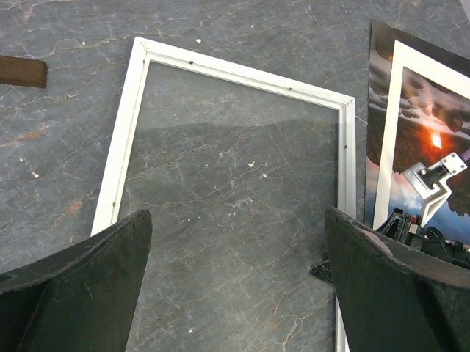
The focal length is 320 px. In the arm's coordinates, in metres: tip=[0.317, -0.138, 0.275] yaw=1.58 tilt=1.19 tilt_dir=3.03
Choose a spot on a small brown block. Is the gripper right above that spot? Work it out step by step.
Small brown block: pixel (9, 70)
Going straight down, the gripper lands at: (176, 251)
Error right in the image ≈ -0.206 m
Error up in the image ≈ 0.203 m
Image right, in the arm's axes = (cos(yaw), sin(yaw)) = (cos(1.58), sin(1.58)) = (-0.009, 1.000)
Image up, in the arm's axes = (-sin(yaw), cos(yaw)) = (-1.000, -0.009)
Move = error right × image right + error up × image up = -0.206 × (-0.009, 1.000) + 0.203 × (-1.000, -0.009) = (-0.201, -0.208) m
Target = tip + move = (0.317, -0.138) + (-0.201, -0.208) = (0.116, -0.346) m
Length of the move = √((-0.201)² + (-0.208)²) = 0.289 m
Lined up (within 0.02 m)? 0.289 ≥ 0.02, so no
